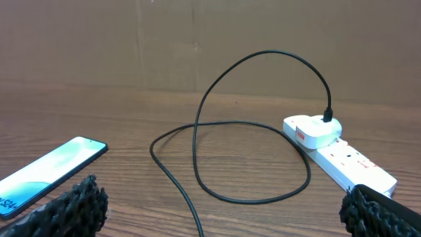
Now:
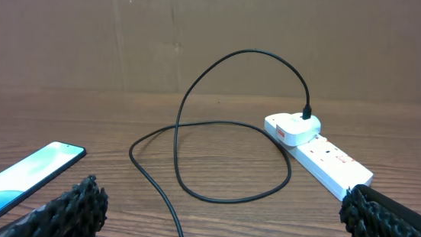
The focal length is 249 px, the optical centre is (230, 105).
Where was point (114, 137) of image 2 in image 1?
[135, 134]
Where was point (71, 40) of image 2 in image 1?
[94, 38]
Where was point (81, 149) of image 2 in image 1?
[103, 145]
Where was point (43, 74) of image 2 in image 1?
[67, 71]
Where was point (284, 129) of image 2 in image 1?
[304, 131]
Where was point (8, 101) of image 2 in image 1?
[35, 96]
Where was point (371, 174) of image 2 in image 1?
[395, 181]
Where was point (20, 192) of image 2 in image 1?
[47, 184]
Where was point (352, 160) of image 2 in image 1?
[375, 165]
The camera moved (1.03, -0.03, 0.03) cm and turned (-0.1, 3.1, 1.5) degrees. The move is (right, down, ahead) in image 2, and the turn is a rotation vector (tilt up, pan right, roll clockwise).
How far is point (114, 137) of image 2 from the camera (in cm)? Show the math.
Same point in image 1: (135, 134)
Lens distortion: small
With the camera's turn undone = (135, 134) rotated by (0.1, -3.1, -1.5) degrees = (120, 137)
Shift in x = 120 − 114 = 6 px, too small to triangulate
Estimated depth ≈ 45.5 cm
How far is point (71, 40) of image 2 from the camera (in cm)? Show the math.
Same point in image 1: (94, 38)
Lens distortion: small
With the camera's turn undone = (94, 38) rotated by (0.1, -3.1, -1.5) degrees = (74, 39)
Shift in x = 74 − 71 = 3 px, too small to triangulate
Estimated depth ≈ 61.4 cm
